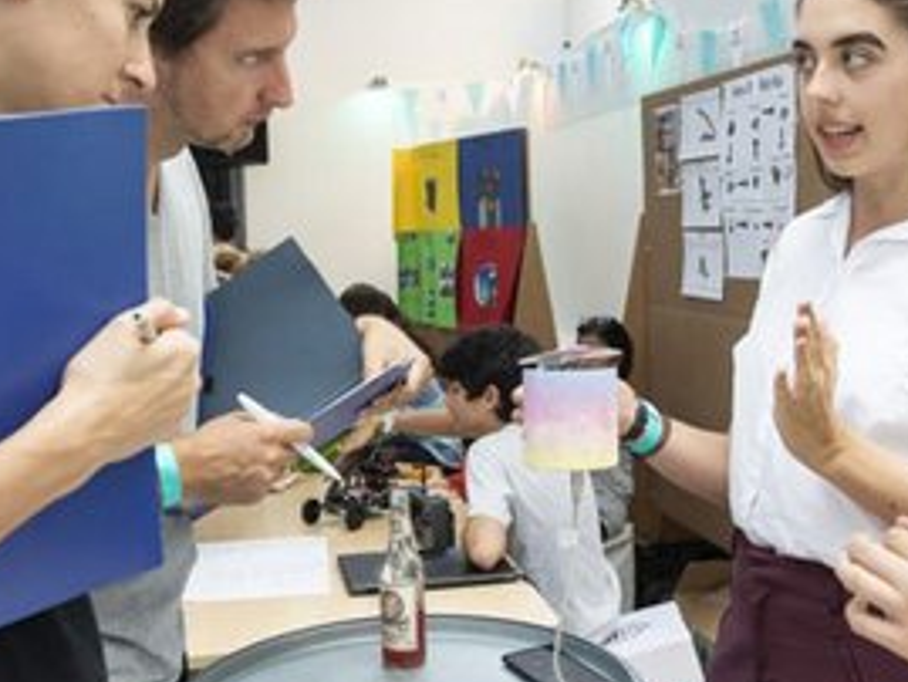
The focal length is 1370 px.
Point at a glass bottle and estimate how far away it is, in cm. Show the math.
Pixel: (403, 589)
Endpoints: (399, 484), (403, 666)
Apparent span = √((403 - 399)² + (666 - 484)²) = 182 px
Actual span ≈ 23.5 cm
Depth = focal length · actual span / apparent span = 1370 · 23.5 / 182 = 176.9 cm
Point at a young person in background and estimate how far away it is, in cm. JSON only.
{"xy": [865, 447], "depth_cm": 153.5}
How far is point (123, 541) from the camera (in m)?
1.07
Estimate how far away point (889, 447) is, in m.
1.59
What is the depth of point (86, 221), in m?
1.02
